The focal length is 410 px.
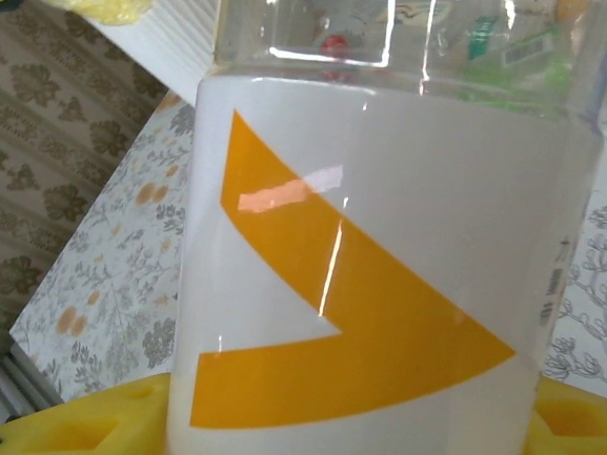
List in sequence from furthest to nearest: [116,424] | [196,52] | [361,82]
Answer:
1. [196,52]
2. [116,424]
3. [361,82]

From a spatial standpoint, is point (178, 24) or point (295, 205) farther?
point (178, 24)

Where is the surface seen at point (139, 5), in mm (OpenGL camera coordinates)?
(-170, 230, -428)

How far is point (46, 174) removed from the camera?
69.7cm

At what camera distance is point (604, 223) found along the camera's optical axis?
0.825 feet

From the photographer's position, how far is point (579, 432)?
0.204ft

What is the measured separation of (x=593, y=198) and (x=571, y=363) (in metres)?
0.110

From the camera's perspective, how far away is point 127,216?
605 mm

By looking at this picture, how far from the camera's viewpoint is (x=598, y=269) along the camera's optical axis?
241mm

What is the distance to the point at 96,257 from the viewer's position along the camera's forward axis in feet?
1.962

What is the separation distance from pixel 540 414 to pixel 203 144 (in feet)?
0.224

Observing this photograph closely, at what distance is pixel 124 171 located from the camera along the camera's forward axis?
69.0cm

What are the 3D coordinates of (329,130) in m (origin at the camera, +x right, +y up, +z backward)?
(0.003, 0.011, -0.045)

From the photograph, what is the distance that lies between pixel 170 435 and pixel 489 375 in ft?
0.154

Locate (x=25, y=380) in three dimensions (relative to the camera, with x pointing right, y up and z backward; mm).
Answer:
(-370, -204, -548)

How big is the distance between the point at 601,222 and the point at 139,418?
0.286 metres

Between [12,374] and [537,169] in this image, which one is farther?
[12,374]

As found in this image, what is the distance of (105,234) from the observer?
2.024 feet

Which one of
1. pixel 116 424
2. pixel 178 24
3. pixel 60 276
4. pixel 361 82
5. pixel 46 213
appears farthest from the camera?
pixel 46 213

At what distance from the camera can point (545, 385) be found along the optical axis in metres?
0.071

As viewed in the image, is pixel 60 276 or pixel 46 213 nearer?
pixel 60 276

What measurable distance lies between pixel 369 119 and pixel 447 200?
0.040ft

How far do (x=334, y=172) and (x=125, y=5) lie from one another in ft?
1.577
